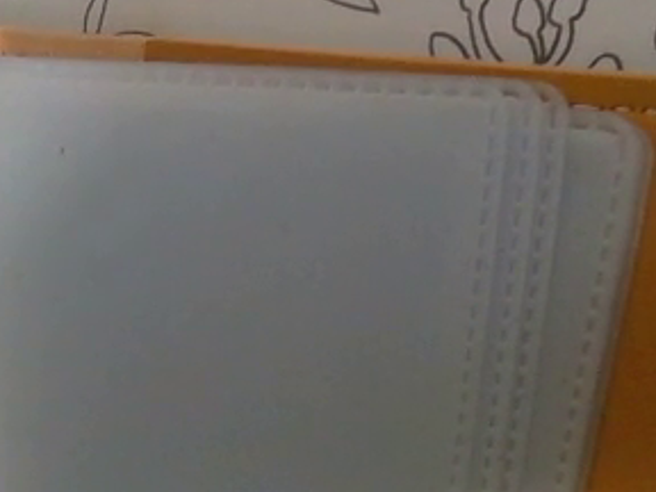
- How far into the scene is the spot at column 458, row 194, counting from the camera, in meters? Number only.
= 0.080
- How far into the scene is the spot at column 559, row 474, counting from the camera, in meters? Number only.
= 0.086
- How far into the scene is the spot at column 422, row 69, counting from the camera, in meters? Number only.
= 0.086
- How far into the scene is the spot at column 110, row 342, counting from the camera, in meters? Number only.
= 0.085
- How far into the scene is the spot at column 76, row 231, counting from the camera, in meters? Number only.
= 0.083
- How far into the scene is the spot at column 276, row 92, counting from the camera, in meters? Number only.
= 0.080
